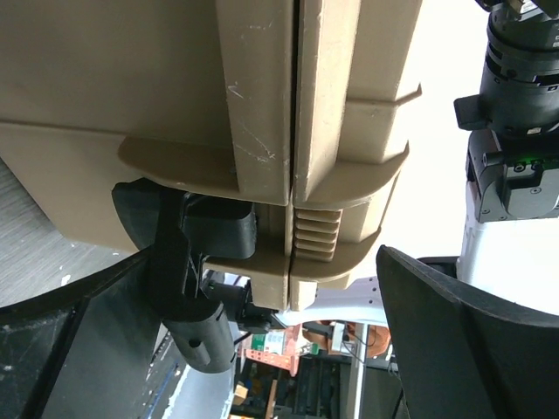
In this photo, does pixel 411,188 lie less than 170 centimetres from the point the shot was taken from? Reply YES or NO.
YES

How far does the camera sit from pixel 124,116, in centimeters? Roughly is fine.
Somewhere near 16 centimetres.

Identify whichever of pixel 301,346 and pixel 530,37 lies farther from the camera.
Pixel 301,346 sits farther back.

